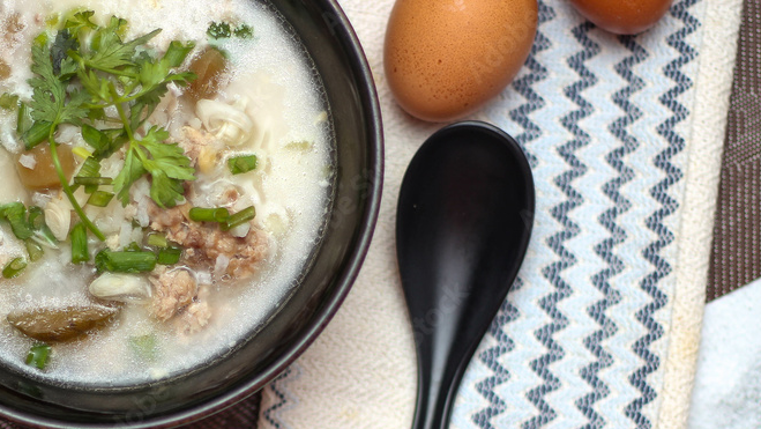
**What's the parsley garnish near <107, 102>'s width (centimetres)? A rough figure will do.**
Maybe 5 centimetres.

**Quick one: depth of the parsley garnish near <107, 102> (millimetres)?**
269 millimetres or so.

